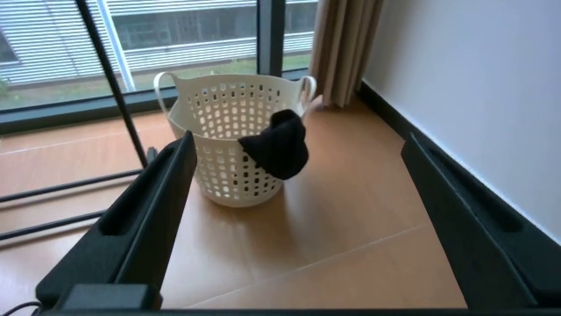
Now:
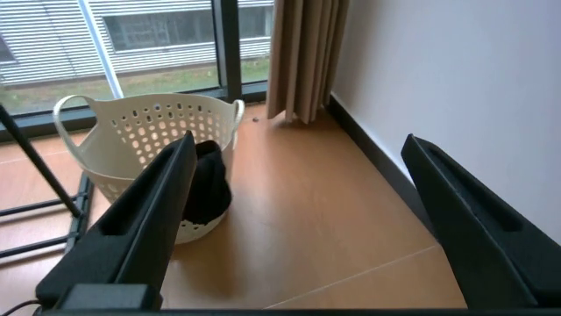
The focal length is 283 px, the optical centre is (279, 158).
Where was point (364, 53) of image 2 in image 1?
[398, 41]
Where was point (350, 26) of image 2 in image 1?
[384, 18]
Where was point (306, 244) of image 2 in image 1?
[357, 207]
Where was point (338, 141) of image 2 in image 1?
[372, 123]
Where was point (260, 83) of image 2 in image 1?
[296, 72]
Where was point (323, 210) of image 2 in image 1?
[367, 180]
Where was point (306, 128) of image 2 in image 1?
[341, 111]
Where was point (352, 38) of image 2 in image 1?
[387, 28]
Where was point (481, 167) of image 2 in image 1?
[514, 134]
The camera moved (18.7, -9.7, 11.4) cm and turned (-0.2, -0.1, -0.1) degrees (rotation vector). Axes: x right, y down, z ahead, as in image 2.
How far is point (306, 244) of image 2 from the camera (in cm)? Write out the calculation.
In image 1: (357, 207)
Lens distortion: small
Corrected for the turn = (357, 207) rotated by (0.2, 0.1, 0.1) degrees = (357, 206)
Parallax in x = 357 - 306 = 51 px
Pixels from centre = 357 - 279 = 78 px
Depth = (focal length · move right - pixels from centre · move ahead) / parallax = (283 · 18.7 - 78 · 11.4) / 51 = (5292.1 - 889.2) / 51 = 4402.9 / 51 = 86.3 cm
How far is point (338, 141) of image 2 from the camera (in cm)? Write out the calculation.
In image 1: (372, 123)
Lens distortion: small
Corrected for the turn = (372, 123) rotated by (0.2, 0.1, 0.1) degrees = (373, 122)
Parallax in x = 373 - 338 = 35 px
Pixels from centre = 373 - 279 = 94 px
Depth = (focal length · move right - pixels from centre · move ahead) / parallax = (283 · 18.7 - 94 · 11.4) / 35 = (5292.1 - 1071.6) / 35 = 4220.5 / 35 = 120.6 cm
